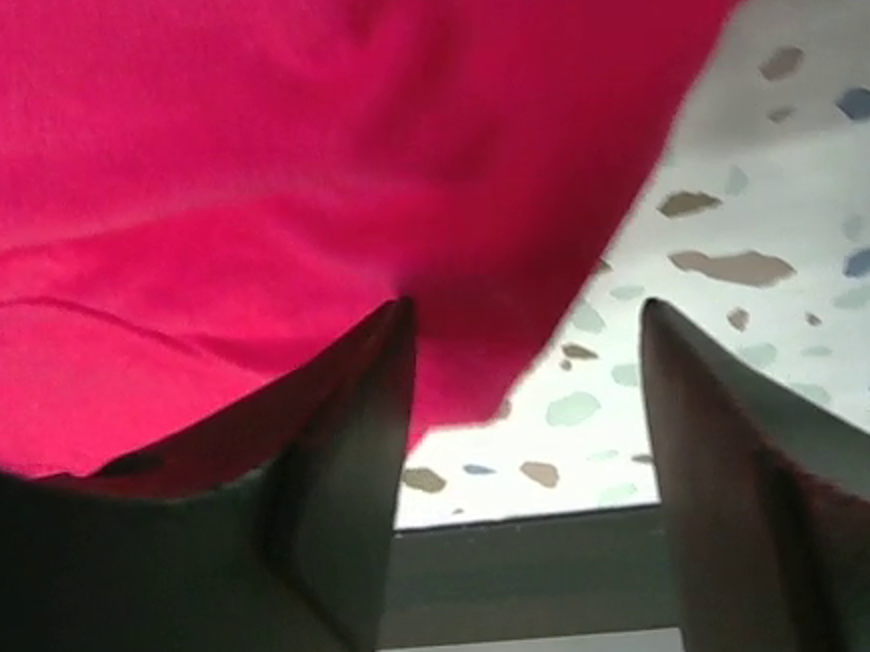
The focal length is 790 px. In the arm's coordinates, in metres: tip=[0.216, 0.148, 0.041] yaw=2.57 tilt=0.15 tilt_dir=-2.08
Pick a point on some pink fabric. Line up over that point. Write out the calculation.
Pink fabric: at (281, 31)
Spot straight below the gripper: (528, 229)
Offset right in the image ≈ -0.044 m
Offset up in the image ≈ 0.045 m
Image right, in the arm's axes = (cos(yaw), sin(yaw)) = (cos(2.57), sin(2.57)) = (-0.841, 0.541)
Image up, in the arm's axes = (-sin(yaw), cos(yaw)) = (-0.541, -0.841)
Move = offset right × image right + offset up × image up = -0.044 × (-0.841, 0.541) + 0.045 × (-0.541, -0.841) = (0.013, -0.062) m
Target = tip + move = (0.216, 0.148) + (0.013, -0.062) = (0.229, 0.086) m
Length of the move = √(0.013² + (-0.062)²) = 0.063 m
Already lined up (within 0.02 m)? 0.063 ≥ 0.02, so no
